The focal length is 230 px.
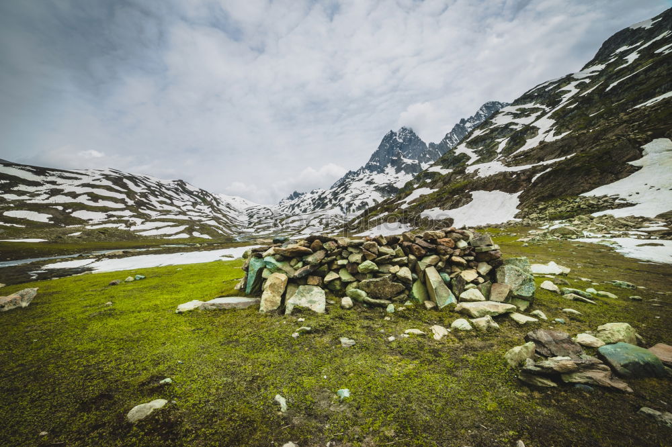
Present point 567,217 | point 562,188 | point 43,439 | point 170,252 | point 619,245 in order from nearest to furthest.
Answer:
1. point 43,439
2. point 619,245
3. point 567,217
4. point 562,188
5. point 170,252

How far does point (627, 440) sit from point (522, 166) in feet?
316

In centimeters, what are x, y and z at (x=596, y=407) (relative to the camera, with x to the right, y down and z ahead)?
(440, 311, 391)

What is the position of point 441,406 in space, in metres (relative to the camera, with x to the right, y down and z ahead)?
(1.86, 3.23, 4.09)

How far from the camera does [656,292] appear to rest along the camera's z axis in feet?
30.5

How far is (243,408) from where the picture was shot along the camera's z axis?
4074 millimetres

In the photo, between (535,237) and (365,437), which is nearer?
(365,437)

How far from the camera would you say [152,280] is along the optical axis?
15.1 metres

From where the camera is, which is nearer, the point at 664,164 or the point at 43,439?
the point at 43,439

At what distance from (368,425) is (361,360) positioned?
179 centimetres

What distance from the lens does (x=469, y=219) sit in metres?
64.4

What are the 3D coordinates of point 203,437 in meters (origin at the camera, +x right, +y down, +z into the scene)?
(-1.99, 3.22, 3.48)

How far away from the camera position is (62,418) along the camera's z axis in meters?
3.70

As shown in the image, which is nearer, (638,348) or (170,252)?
(638,348)

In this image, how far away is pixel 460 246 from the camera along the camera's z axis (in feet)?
33.0

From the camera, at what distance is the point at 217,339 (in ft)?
21.1

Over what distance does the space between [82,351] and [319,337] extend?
5.89 m

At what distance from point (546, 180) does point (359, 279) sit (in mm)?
72395

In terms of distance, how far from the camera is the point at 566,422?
3.70 meters

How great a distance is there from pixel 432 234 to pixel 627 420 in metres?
7.16

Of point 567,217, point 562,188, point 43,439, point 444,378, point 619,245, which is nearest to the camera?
point 43,439

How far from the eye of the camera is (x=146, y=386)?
4543 millimetres

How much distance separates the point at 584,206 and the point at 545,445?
55093mm
